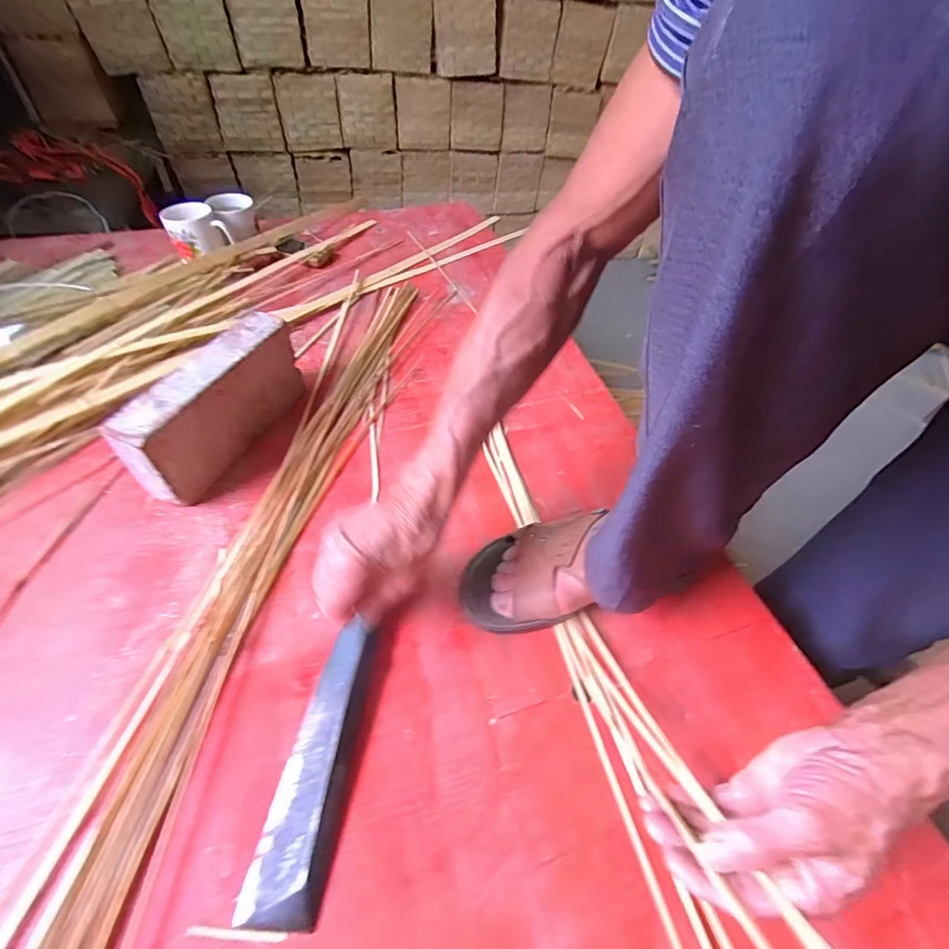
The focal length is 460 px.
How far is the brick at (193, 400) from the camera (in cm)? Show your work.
Edge pixels: (119, 460), (288, 331)
True size: about 24.4 cm
Size in pixels = sqrt((288 - 119)^2 + (460 - 331)^2) = 213 px
Depth = focal length * true size / size in pixels = 460 * 24.4 / 213 = 52.7 cm
